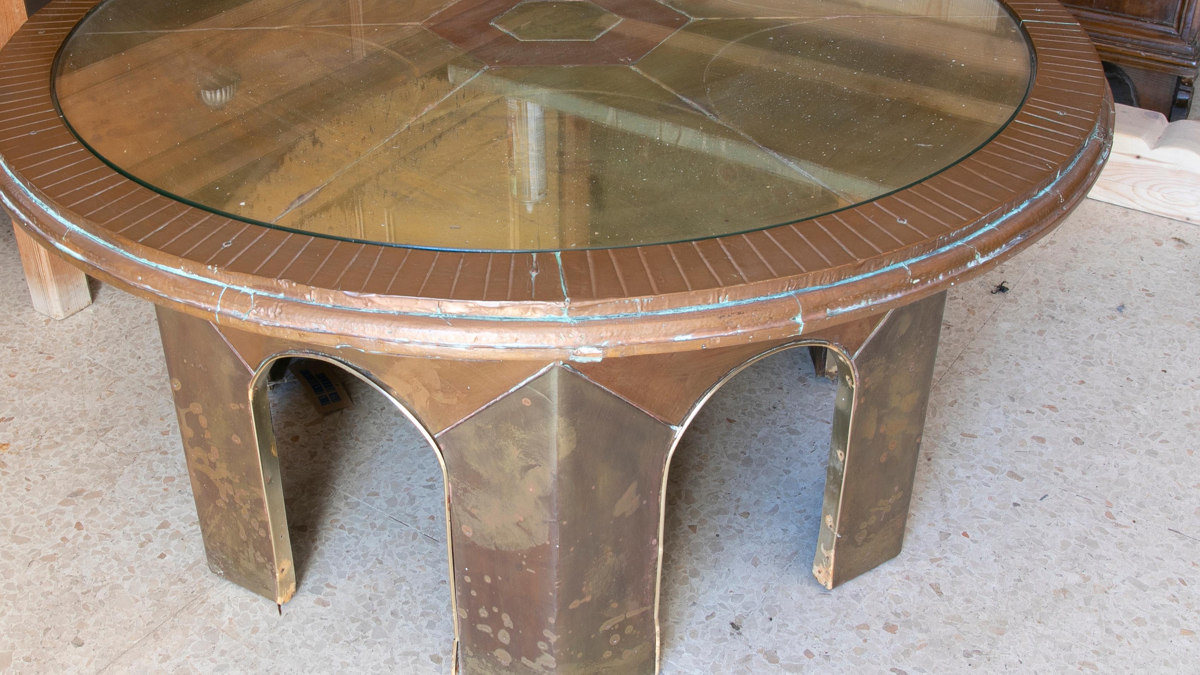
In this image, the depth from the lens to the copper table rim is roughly 5.5 feet.
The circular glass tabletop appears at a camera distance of 6.7 feet.
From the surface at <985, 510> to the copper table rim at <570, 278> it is 2.7 feet.
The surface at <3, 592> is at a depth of 7.0 feet.
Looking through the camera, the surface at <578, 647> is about 6.4 feet away.
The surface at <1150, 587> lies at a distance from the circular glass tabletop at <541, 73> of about 3.0 feet.
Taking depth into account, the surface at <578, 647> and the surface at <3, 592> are 2.3 feet apart.
